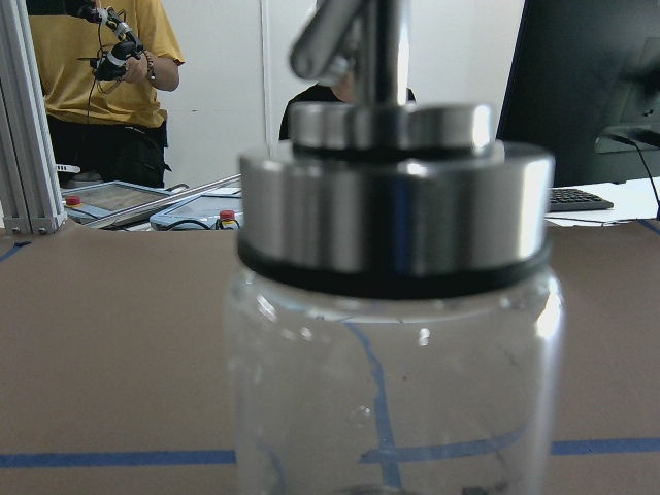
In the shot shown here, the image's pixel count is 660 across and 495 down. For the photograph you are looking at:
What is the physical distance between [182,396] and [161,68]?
1.533 meters

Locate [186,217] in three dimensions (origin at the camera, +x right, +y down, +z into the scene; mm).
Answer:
(-287, -57, 944)

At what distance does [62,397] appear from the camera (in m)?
0.313

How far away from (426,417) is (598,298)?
0.281 meters

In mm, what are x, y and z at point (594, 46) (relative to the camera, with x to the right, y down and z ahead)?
(363, -275, 655)

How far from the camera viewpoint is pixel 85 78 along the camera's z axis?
5.259 ft

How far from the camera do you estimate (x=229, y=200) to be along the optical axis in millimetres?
1077

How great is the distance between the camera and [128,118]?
1.620 m

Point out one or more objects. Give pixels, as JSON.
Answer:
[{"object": "collar", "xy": [398, 237]}]

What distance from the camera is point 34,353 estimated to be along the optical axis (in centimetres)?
36.3

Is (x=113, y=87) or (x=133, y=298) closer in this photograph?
(x=133, y=298)

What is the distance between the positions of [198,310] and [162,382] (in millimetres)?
104

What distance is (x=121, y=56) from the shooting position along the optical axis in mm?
1340

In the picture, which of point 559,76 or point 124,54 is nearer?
point 559,76

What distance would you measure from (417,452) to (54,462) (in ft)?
0.647

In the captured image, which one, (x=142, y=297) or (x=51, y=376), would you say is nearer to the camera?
(x=51, y=376)

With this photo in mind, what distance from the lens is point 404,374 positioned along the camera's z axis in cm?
27.4

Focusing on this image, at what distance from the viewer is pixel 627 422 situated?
29.1cm
